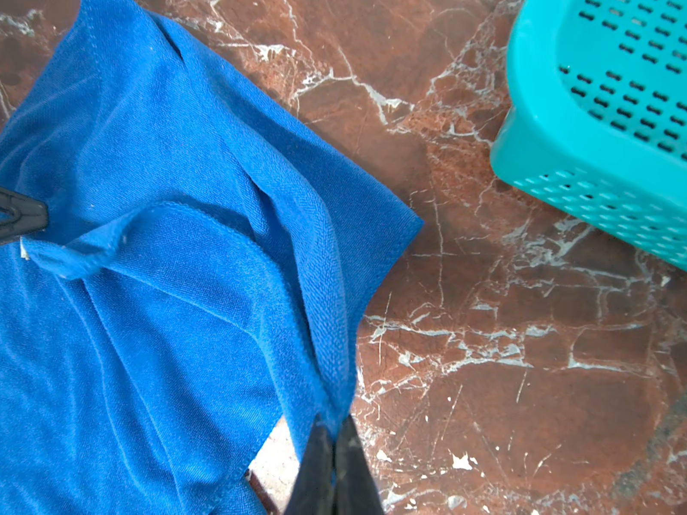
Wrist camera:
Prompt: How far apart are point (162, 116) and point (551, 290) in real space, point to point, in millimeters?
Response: 276 mm

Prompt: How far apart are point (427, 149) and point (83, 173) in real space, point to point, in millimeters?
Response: 235 mm

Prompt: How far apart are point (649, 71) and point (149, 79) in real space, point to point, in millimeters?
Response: 324 mm

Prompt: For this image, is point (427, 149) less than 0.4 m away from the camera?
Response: Yes

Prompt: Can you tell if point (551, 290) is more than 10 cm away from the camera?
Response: Yes

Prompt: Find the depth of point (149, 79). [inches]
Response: 7.4 in

